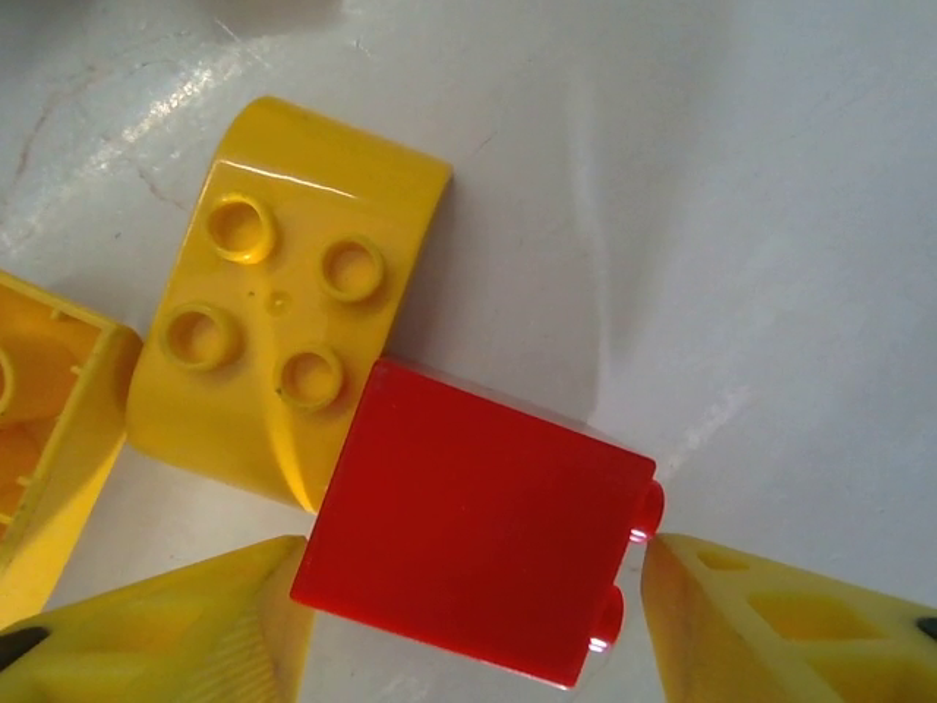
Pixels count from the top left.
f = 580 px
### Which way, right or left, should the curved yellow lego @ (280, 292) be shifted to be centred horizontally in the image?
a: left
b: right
b

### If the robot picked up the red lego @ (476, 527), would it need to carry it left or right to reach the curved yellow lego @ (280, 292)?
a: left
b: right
a

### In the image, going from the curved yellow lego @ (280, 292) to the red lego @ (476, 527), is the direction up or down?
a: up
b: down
b

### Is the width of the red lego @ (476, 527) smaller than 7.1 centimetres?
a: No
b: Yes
b

